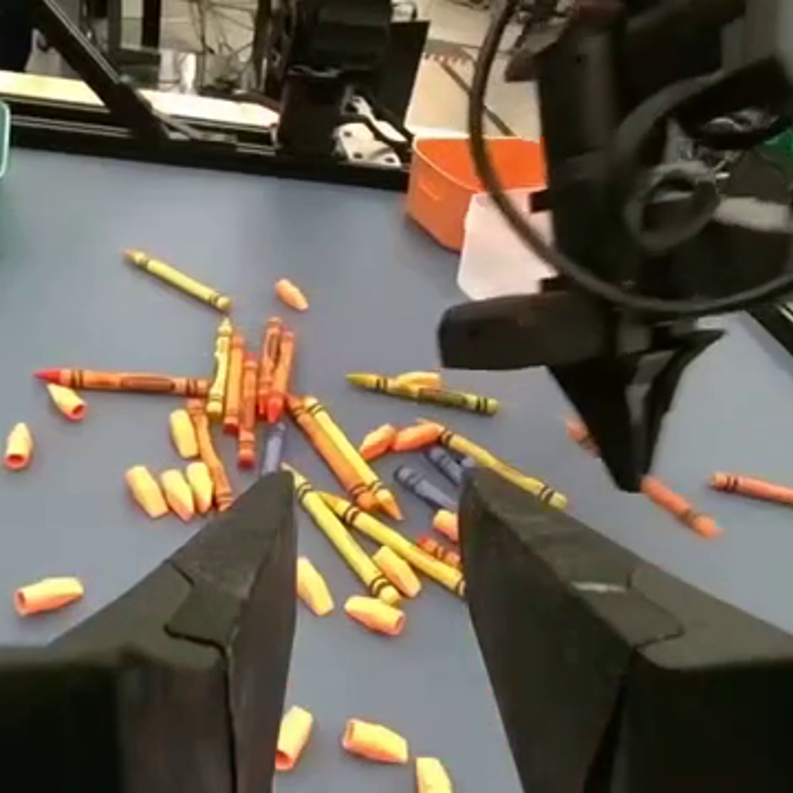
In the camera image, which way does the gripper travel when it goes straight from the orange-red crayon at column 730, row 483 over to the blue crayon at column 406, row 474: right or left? left
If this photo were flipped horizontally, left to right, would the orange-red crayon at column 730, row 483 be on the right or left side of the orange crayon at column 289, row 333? left
